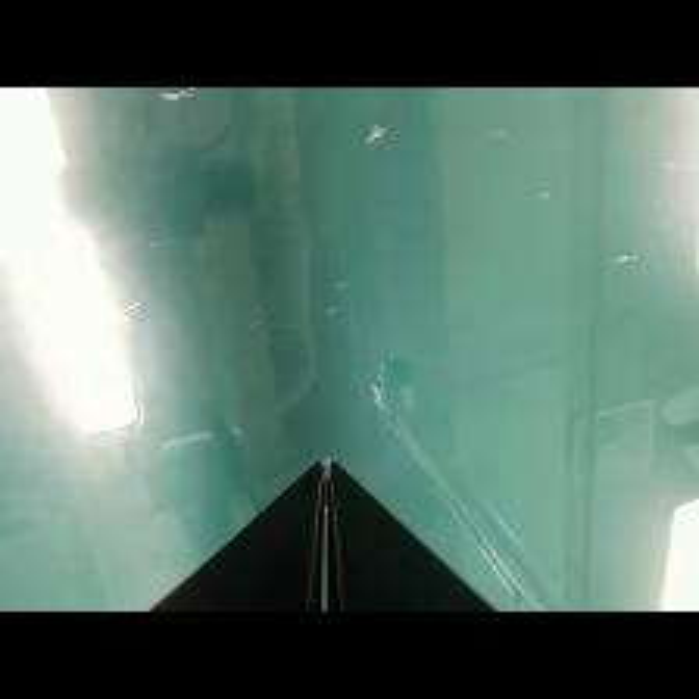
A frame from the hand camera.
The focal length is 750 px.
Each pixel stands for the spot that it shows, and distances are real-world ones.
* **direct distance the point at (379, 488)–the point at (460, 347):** 3.2in.
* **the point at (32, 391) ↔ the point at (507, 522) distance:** 9.7in.
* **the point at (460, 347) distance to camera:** 13.7in.
